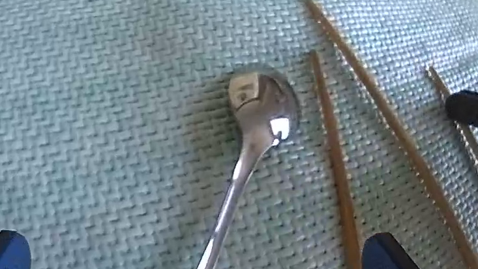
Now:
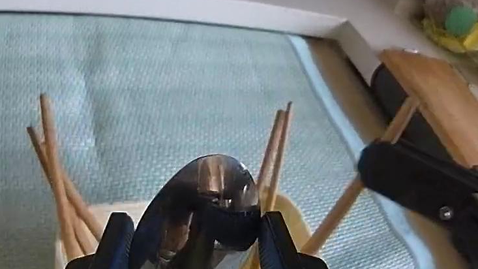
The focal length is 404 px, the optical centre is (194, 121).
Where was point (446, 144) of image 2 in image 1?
out of view
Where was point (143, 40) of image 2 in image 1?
out of view
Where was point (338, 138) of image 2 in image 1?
out of view
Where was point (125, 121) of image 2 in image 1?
out of view
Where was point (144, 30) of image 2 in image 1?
out of view
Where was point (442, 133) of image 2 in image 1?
out of view
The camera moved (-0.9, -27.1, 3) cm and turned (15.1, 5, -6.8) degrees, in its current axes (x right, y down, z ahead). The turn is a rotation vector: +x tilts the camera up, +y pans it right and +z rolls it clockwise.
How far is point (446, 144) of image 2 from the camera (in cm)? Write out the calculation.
In image 1: out of view, so can't triangulate
Depth: about 49.8 cm
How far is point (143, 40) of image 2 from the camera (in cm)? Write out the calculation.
In image 1: out of view, so can't triangulate
Depth: about 53.5 cm
